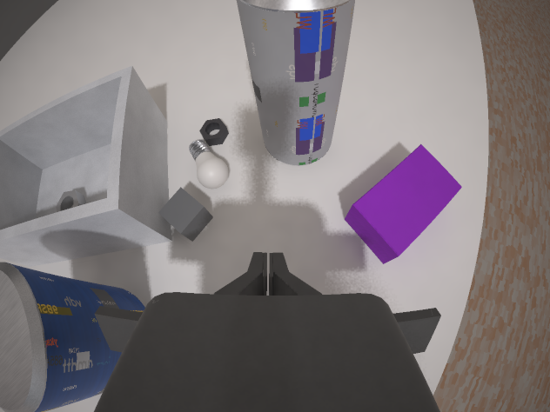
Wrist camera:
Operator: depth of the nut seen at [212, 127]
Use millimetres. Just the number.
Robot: 223
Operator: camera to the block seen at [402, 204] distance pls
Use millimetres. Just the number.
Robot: 161
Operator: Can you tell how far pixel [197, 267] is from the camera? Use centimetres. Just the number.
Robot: 18.9
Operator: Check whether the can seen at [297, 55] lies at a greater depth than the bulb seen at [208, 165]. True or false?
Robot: false
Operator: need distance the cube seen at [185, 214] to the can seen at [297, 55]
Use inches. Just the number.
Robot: 4.7
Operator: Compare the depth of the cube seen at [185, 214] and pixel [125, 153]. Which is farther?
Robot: cube seen at [185, 214]
